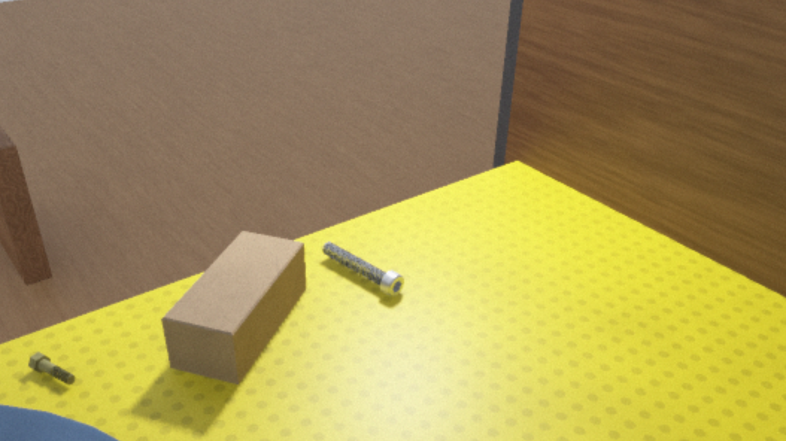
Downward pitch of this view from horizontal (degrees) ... 31
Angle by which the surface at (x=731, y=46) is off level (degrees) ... 90
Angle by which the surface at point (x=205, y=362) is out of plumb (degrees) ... 0
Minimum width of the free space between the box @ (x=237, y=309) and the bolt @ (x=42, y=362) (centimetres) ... 4.1
